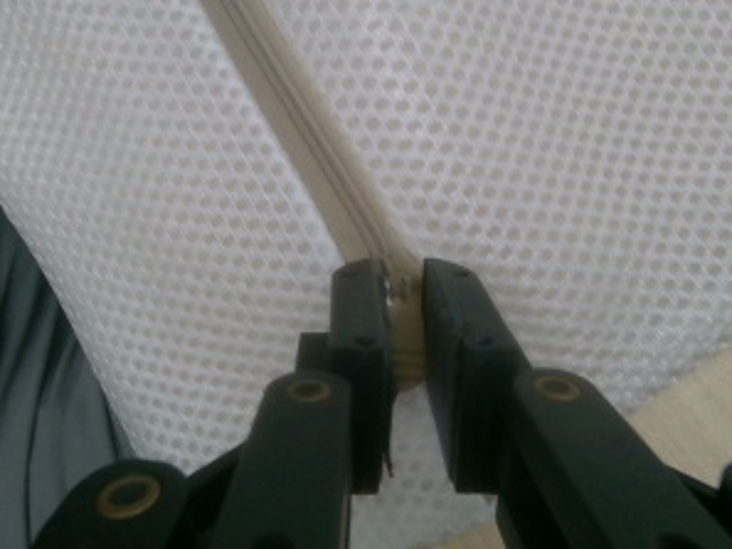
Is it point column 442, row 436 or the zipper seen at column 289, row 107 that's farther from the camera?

The zipper seen at column 289, row 107.

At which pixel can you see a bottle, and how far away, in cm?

I don't see the bottle anywhere in the frame.

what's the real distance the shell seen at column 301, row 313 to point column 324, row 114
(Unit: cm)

I can't tell, because I don't see any shell.

